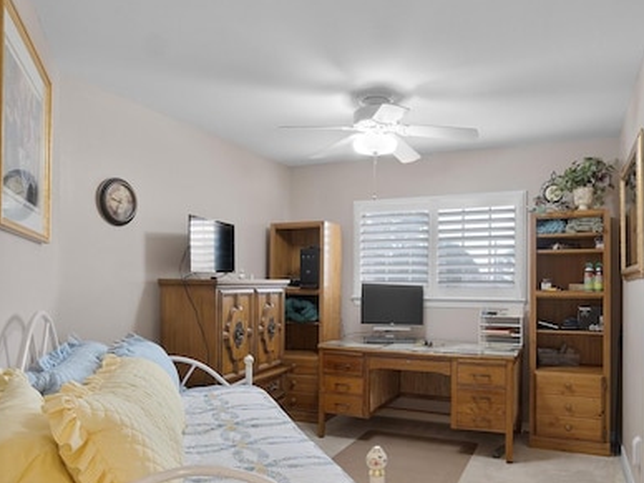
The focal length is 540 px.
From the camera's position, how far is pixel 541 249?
4230mm

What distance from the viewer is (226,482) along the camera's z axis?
1670 millimetres

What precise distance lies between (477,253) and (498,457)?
1.82 meters

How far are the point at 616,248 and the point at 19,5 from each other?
4147 mm

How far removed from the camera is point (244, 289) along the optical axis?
3824 millimetres

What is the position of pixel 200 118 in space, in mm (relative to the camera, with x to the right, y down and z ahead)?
(-882, -881, 4104)

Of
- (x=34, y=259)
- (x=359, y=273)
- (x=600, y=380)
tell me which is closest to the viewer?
(x=34, y=259)

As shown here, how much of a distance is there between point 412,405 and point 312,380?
986 millimetres

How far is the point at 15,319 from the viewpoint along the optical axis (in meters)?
2.22

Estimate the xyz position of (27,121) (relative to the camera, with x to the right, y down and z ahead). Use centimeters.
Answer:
(-118, -47, 230)

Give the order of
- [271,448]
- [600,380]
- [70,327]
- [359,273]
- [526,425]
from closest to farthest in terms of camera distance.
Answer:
1. [271,448]
2. [70,327]
3. [600,380]
4. [526,425]
5. [359,273]

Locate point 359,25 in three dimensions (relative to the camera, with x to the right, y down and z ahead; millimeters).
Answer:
(181, -991, 2605)

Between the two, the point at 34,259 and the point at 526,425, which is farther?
the point at 526,425

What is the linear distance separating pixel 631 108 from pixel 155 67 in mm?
2930

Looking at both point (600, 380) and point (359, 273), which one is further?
point (359, 273)

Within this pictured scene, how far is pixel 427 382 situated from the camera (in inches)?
189

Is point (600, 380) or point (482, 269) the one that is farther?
point (482, 269)

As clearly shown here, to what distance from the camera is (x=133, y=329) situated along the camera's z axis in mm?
3623

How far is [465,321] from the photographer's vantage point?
476cm

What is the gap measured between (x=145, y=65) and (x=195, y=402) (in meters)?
1.87

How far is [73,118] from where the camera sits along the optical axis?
331cm

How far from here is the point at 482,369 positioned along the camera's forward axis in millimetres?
3859

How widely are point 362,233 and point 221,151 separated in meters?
1.55
